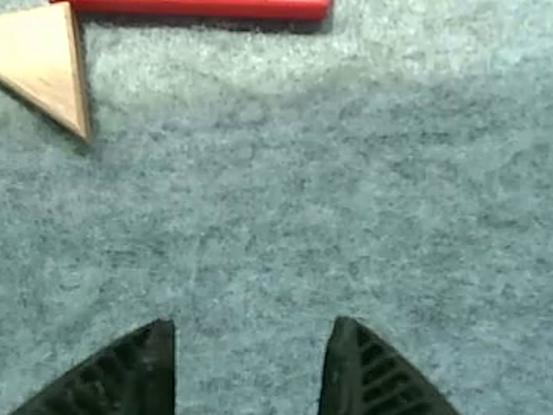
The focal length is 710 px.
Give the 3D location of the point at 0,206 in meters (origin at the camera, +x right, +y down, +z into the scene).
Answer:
(-0.067, 0.000, 0.169)

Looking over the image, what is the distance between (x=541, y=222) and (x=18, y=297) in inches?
4.91

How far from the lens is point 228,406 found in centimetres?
16.3

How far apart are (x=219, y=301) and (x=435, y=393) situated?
0.07m

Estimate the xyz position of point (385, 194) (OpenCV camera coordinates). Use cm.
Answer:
(2.6, -0.3, 17.1)

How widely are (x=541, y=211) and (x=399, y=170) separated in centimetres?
3.4

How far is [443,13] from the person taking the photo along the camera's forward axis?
17.8 cm

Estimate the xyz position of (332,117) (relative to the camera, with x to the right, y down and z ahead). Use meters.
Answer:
(0.014, -0.022, 0.174)

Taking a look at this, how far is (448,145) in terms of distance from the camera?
17.3 cm

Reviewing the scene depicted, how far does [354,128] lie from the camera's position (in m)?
0.17

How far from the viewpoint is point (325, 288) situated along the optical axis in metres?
0.17

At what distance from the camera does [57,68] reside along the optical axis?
6.43 inches

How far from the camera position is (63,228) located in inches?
6.62

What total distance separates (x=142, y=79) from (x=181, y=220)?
0.04 m

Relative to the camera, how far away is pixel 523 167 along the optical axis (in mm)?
173

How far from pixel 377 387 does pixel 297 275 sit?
56mm

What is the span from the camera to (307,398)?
16.3cm

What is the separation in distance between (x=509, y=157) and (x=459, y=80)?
22 mm
